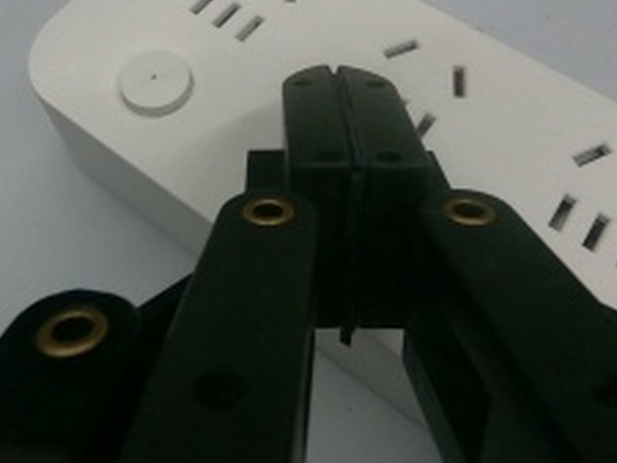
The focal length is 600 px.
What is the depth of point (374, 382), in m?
0.117
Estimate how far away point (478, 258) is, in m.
0.068
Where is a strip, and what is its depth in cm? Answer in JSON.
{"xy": [478, 94], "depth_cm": 12.3}
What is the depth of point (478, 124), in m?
0.119
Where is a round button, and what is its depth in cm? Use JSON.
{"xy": [157, 80], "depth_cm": 11.9}
